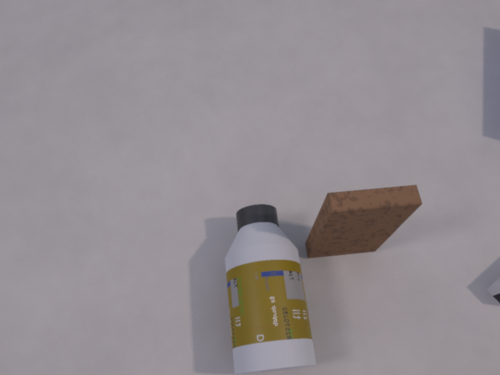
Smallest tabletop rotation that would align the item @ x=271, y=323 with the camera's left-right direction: 84°
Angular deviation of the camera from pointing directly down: 25°
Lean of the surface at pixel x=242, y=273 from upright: 53°
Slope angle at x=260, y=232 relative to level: 31°
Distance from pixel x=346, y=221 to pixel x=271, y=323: 0.076 meters
